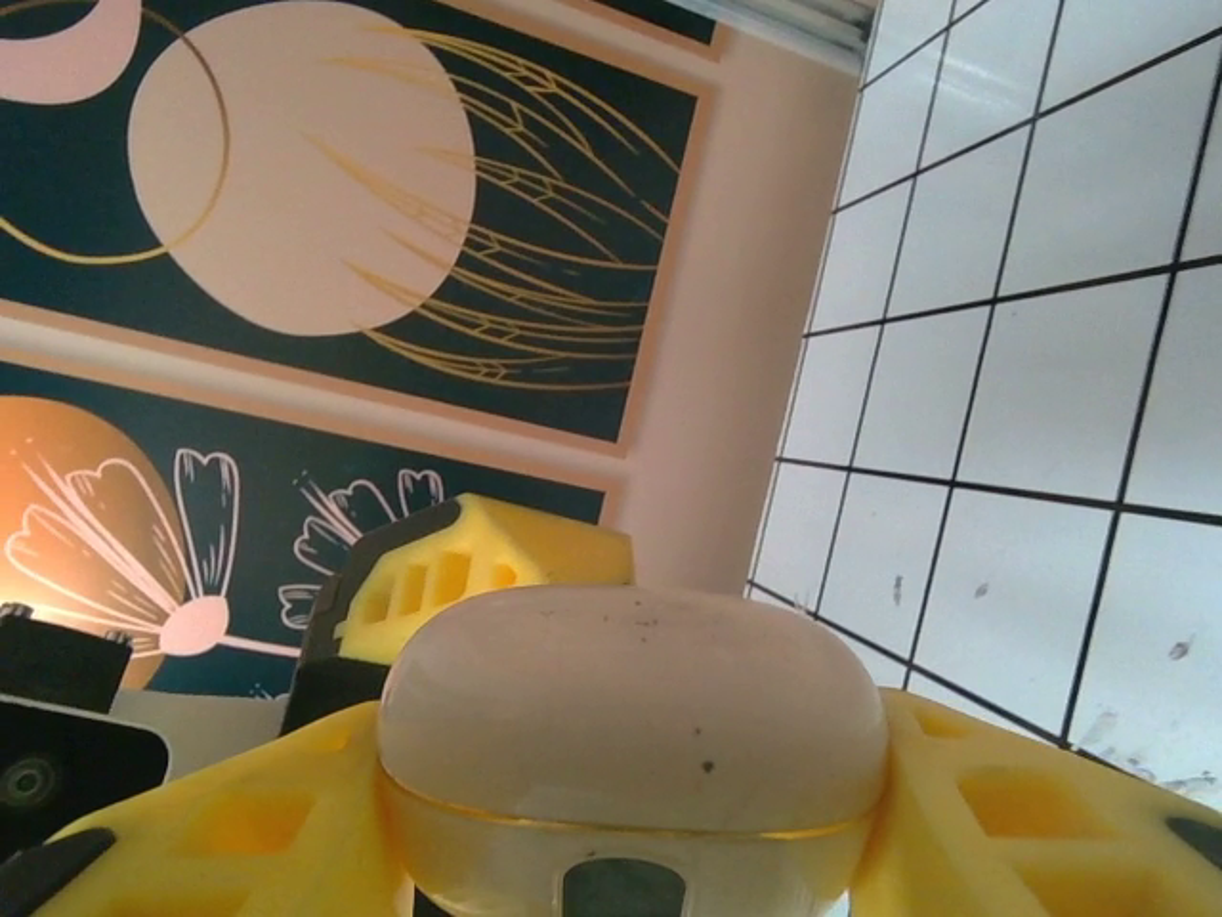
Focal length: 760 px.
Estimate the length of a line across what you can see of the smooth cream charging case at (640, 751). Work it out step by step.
Actual size: about 5.0 cm
Edge pixels: (380, 751), (884, 751)
Size in pixels = 884 - 380 = 504 px
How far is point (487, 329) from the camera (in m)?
0.622
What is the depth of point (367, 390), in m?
0.603
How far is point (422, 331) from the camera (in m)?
0.610
